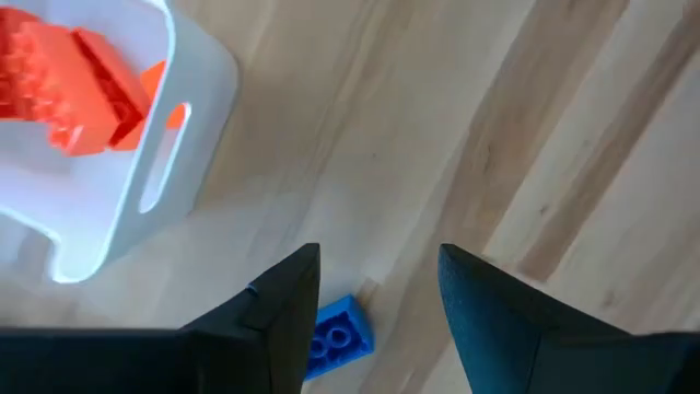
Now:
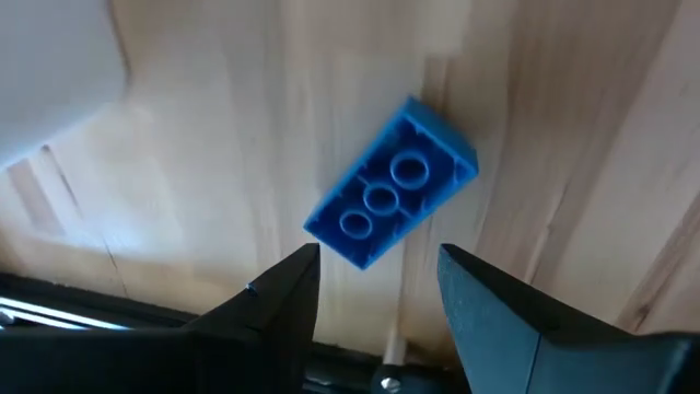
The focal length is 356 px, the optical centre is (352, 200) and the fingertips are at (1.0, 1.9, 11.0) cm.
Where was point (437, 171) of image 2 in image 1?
[353, 342]
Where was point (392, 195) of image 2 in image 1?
[323, 347]
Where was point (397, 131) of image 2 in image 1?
[339, 315]
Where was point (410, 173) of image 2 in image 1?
[338, 338]
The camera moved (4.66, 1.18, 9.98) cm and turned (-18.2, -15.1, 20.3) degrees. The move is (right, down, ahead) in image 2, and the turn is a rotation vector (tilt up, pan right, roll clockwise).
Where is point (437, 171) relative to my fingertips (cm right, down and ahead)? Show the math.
In image 1: (353, 342)
Lens distortion: small
Corrected for the turn = (353, 342) rotated by (18.2, 15.1, -20.3) degrees = (474, 202)
Parallax in x = 474 - 437 = 37 px
Pixels from centre = 474 - 352 = 122 px
Depth = (focal length * move right - pixels from centre * move ahead) / parallax = (356 * 4.66 - 122 * 9.98) / 37 = (1658.96 - 1217.56) / 37 = 441.4 / 37 = 11.9 cm
Right of the camera = (x - centre x) * depth / focal length = (437 - 352) * 11.9 / 356 = 2.8 cm
Down from the camera = (y - centre y) * depth / focal length = (171 - 200) * 11.9 / 356 = -1.0 cm
From the fingertips = (right, down, depth) - fingertips = (2.8, -1.0, 11.9) - (1.0, 1.9, 11.0) = (1.8, -2.9, 0.9) cm
Between the fingers? no
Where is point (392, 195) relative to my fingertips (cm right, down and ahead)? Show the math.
In image 1: (323, 347)
Lens distortion: small
Corrected for the turn = (323, 347) rotated by (18.2, 15.1, -20.3) degrees = (447, 215)
Parallax in x = 447 - 392 = 55 px
Pixels from centre = 447 - 352 = 95 px
Depth = (focal length * move right - pixels from centre * move ahead) / parallax = (356 * 4.66 - 95 * 9.98) / 55 = (1658.96 - 948.1) / 55 = 710.86 / 55 = 12.9 cm
Right of the camera = (x - centre x) * depth / focal length = (392 - 352) * 12.9 / 356 = 1.4 cm
Down from the camera = (y - centre y) * depth / focal length = (195 - 200) * 12.9 / 356 = -0.2 cm
From the fingertips = (right, down, depth) - fingertips = (1.4, -0.2, 12.9) - (1.0, 1.9, 11.0) = (0.4, -2.1, 1.9) cm
Between the fingers? no
